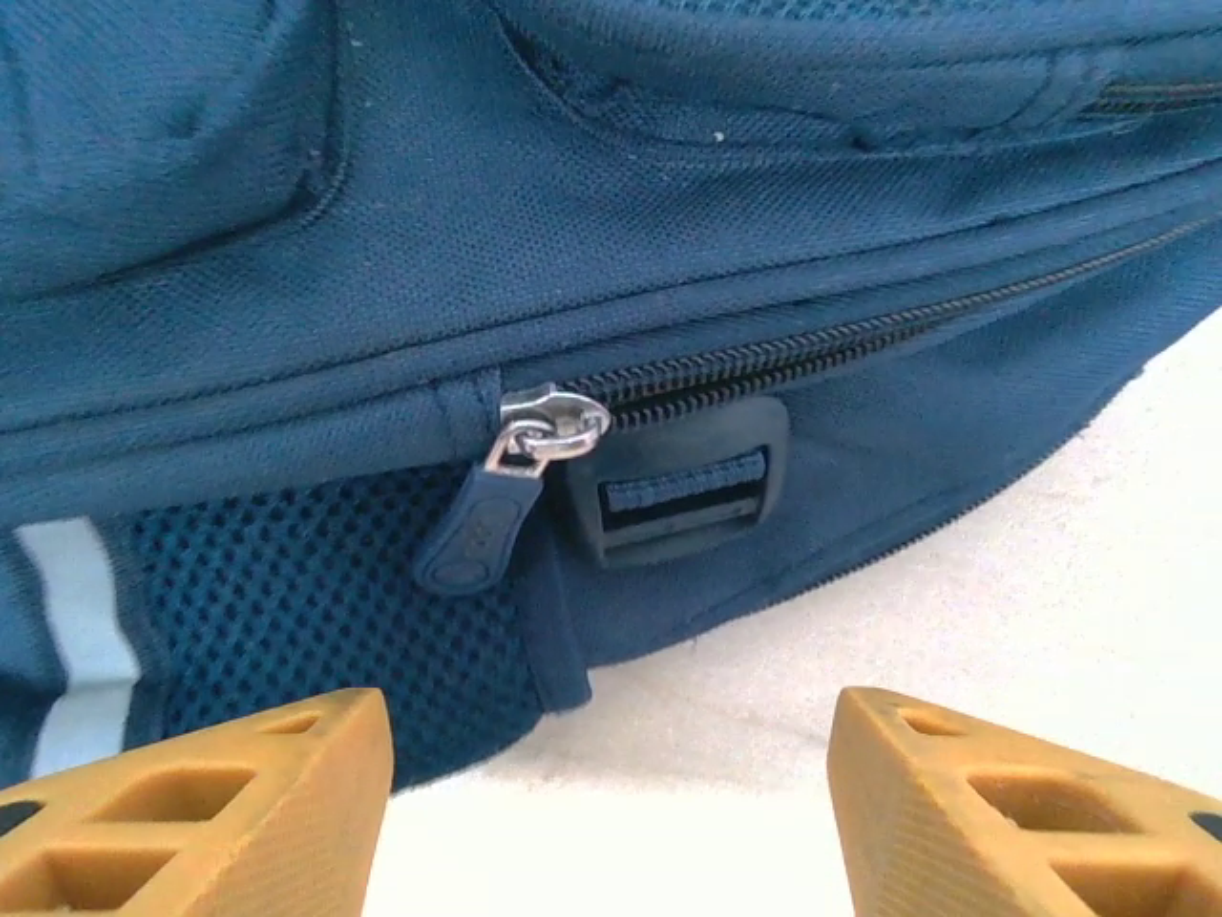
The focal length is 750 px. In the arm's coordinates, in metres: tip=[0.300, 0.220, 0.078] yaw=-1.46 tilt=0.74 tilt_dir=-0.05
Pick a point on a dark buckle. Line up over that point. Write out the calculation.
Dark buckle: pixel (678, 501)
Where the gripper would land: (586, 708)
Error right in the image ≈ 0.011 m
Error up in the image ≈ 0.031 m
Image right, in the arm's axes = (cos(yaw), sin(yaw)) = (cos(-1.46), sin(-1.46)) = (0.111, -0.994)
Image up, in the arm's axes = (-sin(yaw), cos(yaw)) = (0.994, 0.111)
Move = error right × image right + error up × image up = 0.011 × (0.111, -0.994) + 0.031 × (0.994, 0.111) = (0.032, -0.007) m
Goal = tip + move = (0.300, 0.220) + (0.032, -0.007) = (0.332, 0.213) m
Length of the move = √(0.032² + (-0.007)²) = 0.033 m
Lined up before the move (within 0.02 m)? 0.033 ≥ 0.02, so no
